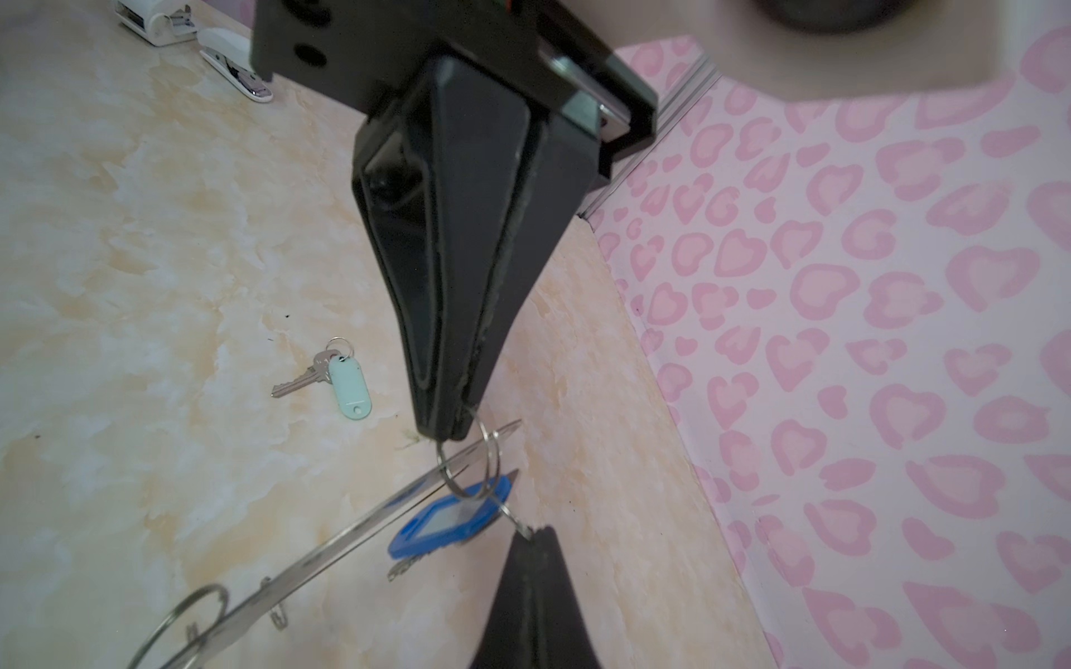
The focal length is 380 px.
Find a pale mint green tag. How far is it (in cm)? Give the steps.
Pixel: (347, 377)
Edges: (339, 356), (360, 418)
Apparent span = √((360 − 339)² + (418 − 356)²) = 65 px
True span ≈ 4.7 cm
Distance from the camera = focal length × true span / apparent span = 380 × 4.7 / 65 = 27.5 cm
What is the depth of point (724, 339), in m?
0.567
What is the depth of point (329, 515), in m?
0.228
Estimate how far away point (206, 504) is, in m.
0.197
